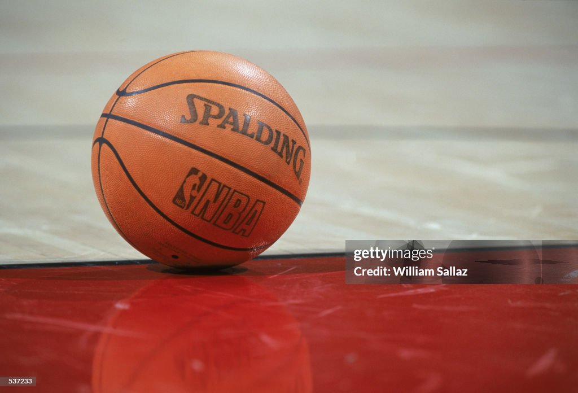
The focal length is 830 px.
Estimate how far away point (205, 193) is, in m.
0.89
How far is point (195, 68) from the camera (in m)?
0.93
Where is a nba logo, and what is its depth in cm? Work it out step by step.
Location: (189, 188)
Opposite edges: (179, 206), (200, 171)
Apparent size = √((200 − 179)² + (206 − 171)²) = 41 px
Physical size ≈ 4.4 cm
Depth = focal length × physical size ÷ apparent size = 830 × 4.4 ÷ 41 = 89.1 cm
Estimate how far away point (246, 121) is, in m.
0.91
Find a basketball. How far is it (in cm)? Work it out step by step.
Location: (200, 160)
Opposite edges: (93, 138), (308, 180)
Apparent size = √((308 − 93)² + (180 − 138)²) = 219 px
Physical size ≈ 24.0 cm
Depth = focal length × physical size ÷ apparent size = 830 × 24.0 ÷ 219 = 91.0 cm
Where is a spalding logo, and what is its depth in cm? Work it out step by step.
Location: (248, 130)
Opposite edges: (187, 100), (304, 157)
Apparent size = √((304 − 187)² + (157 − 100)²) = 130 px
Physical size ≈ 14.3 cm
Depth = focal length × physical size ÷ apparent size = 830 × 14.3 ÷ 130 = 91.3 cm
